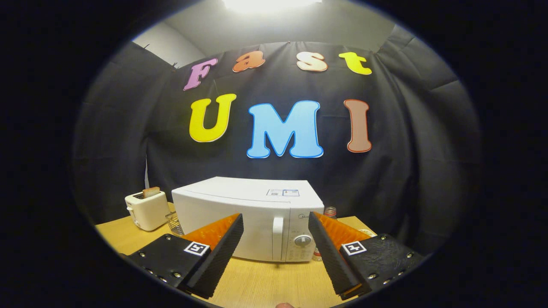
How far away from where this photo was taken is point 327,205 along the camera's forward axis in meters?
0.599

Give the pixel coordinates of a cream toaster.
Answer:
[147,209]

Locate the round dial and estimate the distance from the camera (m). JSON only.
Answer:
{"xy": [302, 240], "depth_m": 0.267}

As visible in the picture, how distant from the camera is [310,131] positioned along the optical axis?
1.983ft

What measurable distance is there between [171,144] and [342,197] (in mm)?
1028

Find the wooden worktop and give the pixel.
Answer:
(265, 282)

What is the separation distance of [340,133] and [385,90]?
0.462m

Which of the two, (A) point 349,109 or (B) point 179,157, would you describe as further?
(B) point 179,157

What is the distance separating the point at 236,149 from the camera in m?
0.668

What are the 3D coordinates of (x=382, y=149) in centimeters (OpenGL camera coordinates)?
(50.9, 5.7, -54.4)

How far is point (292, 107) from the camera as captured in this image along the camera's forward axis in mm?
622

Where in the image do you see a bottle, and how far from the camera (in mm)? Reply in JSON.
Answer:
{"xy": [329, 211], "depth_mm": 294}

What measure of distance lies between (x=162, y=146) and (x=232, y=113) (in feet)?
1.828

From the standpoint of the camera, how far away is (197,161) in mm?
689

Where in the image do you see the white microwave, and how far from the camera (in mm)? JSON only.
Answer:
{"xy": [240, 209], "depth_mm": 272}

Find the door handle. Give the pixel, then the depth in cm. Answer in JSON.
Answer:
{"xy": [278, 237], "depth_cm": 25.3}

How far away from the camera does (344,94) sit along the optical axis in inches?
22.90

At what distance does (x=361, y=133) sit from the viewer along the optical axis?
1.864 ft

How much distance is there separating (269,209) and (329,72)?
0.814m

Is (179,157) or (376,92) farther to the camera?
(179,157)

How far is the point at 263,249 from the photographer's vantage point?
11.03 inches

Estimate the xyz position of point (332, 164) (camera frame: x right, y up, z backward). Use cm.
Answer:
(24.1, -2.3, -59.4)
